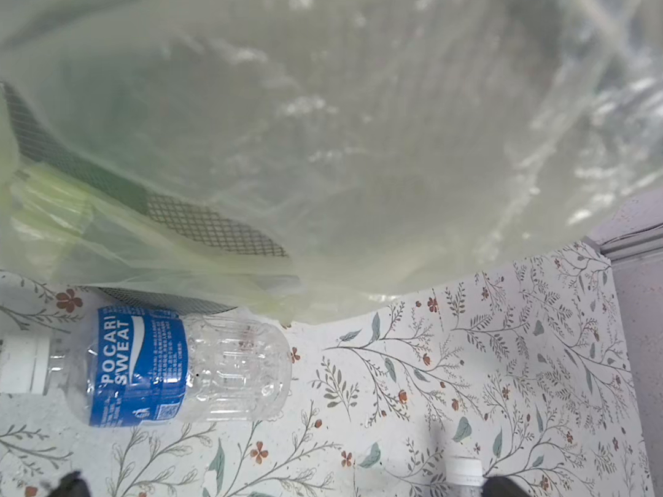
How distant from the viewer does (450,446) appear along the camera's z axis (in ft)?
1.34

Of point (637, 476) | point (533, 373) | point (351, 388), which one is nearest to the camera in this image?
point (351, 388)

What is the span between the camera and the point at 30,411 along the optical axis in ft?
0.72

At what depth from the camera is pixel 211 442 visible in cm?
27.4

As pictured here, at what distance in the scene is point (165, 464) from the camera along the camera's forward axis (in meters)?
0.25

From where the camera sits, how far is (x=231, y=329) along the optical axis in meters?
0.30

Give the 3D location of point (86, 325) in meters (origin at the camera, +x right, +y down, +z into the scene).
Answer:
(-0.130, 0.039, 0.207)

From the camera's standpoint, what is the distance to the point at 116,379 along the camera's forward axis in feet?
0.65

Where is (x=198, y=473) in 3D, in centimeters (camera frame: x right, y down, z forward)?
(-9.0, 14.1, 26.4)

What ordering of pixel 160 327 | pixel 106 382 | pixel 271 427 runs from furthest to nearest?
pixel 271 427, pixel 160 327, pixel 106 382

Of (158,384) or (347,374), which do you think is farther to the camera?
(347,374)

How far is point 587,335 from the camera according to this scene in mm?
640

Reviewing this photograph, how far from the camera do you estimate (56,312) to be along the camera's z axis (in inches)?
9.49

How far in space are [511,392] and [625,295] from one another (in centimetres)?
44.9

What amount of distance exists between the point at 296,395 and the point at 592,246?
0.65 m

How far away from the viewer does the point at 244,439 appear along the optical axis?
0.29 metres

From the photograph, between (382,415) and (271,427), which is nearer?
(271,427)

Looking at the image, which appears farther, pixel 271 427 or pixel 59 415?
pixel 271 427

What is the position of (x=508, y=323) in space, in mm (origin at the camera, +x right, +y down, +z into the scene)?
(216, 89, 527)

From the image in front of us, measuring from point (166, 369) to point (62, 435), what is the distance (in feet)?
0.27

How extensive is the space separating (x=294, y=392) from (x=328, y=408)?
0.03 meters

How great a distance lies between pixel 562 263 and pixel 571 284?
0.03m

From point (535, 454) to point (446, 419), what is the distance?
0.15m
